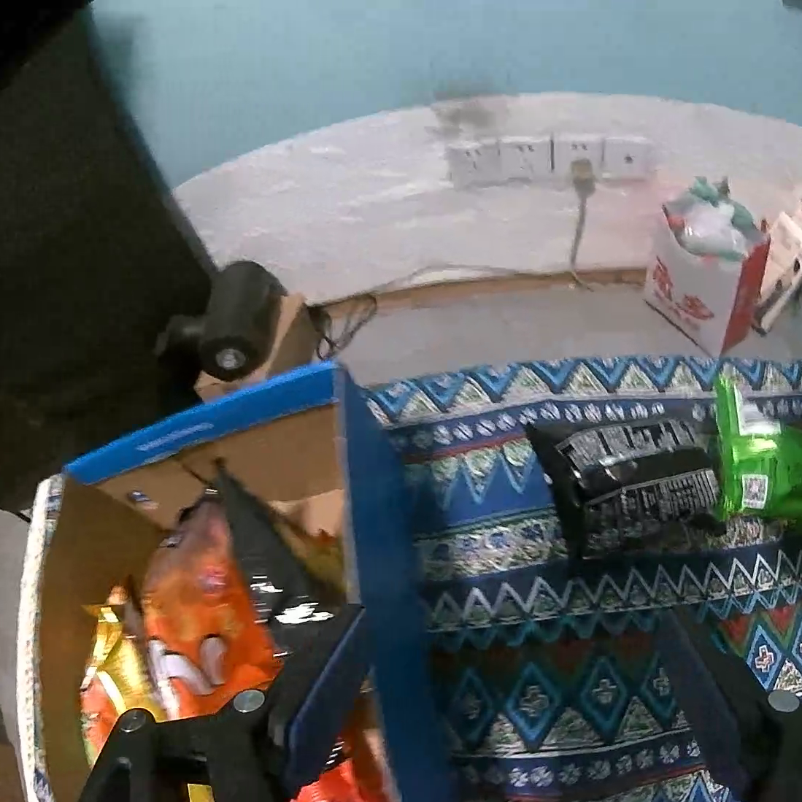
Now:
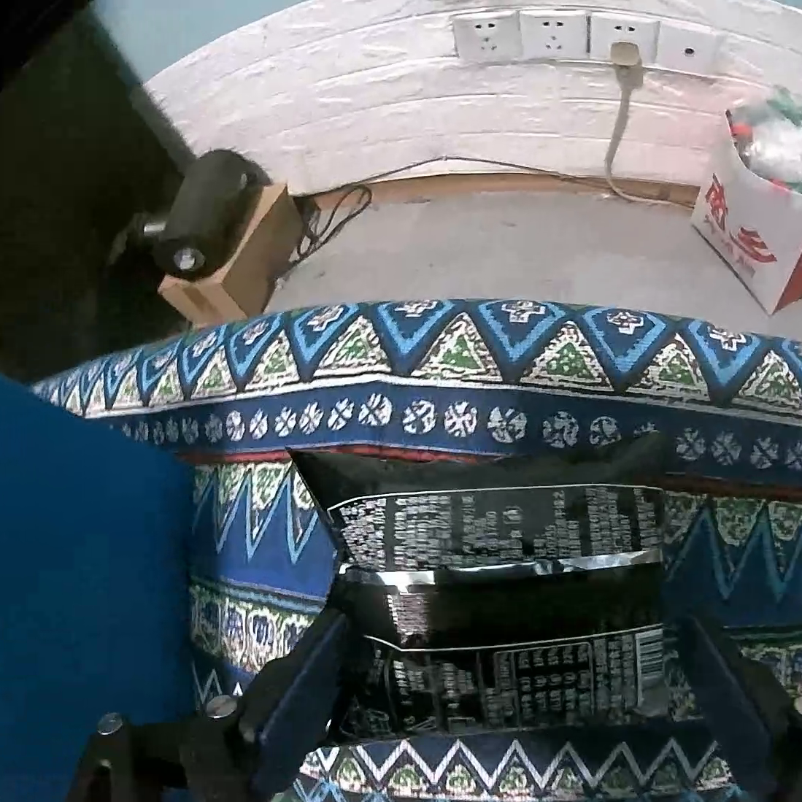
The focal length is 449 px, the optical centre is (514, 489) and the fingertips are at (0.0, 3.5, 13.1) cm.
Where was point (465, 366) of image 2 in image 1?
[589, 388]
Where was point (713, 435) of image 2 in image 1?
[708, 406]
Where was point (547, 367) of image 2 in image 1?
[627, 385]
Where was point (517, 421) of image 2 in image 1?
[618, 410]
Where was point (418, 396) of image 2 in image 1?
[570, 404]
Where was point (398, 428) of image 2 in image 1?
[565, 419]
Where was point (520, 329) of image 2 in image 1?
[610, 369]
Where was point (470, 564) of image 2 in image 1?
[639, 451]
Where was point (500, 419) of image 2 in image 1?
[610, 410]
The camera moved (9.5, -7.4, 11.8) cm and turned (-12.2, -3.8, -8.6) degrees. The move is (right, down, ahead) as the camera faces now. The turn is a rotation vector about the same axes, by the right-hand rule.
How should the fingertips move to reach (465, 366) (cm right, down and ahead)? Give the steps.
Match in image 1: (589, 388)
Lens distortion: small
Corrected for the turn = (589, 388) rotated by (12.2, 3.8, 8.6) degrees = (650, 295)
Parallax in x = 650 - 465 = 185 px
Pixels from centre = 650 - 514 = 136 px
Depth = (focal length * move right - pixels from centre * move ahead) / parallax = (449 * 9.5 - 136 * 11.8) / 185 = (4265.5 - 1604.8) / 185 = 2660.7 / 185 = 14.4 cm
Right of the camera ~ -1.6 cm
Down from the camera ~ -4.1 cm
From the fingertips = (right, down, depth) - fingertips = (-1.6, -4.1, 14.4) - (0.0, 3.5, 13.1) = (-1.6, -7.6, 1.3) cm
Would the fingertips close on that exact spot? no
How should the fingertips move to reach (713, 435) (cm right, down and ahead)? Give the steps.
Match in image 1: (708, 406)
Lens distortion: significant, but it mostly cancels in the depth
Corrected for the turn = (708, 406) rotated by (12.2, 3.8, 8.6) degrees = (776, 333)
Parallax in y = 333 - 435 = -102 px
Pixels from centre = 333 - 489 = -156 px
Depth = (focal length * move down - pixels from centre * move ahead) / parallax = (449 * (-7.4) - (-156) * 11.8) / (-102) = (-3322.6 - (-1840.8)) / (-102) = -1481.8 / (-102) = 14.5 cm
Right of the camera ~ 6.9 cm
Down from the camera ~ -1.9 cm
From the fingertips = (right, down, depth) - fingertips = (6.9, -1.9, 14.5) - (0.0, 3.5, 13.1) = (6.9, -5.4, 1.4) cm
Would the fingertips close on that exact spot? no
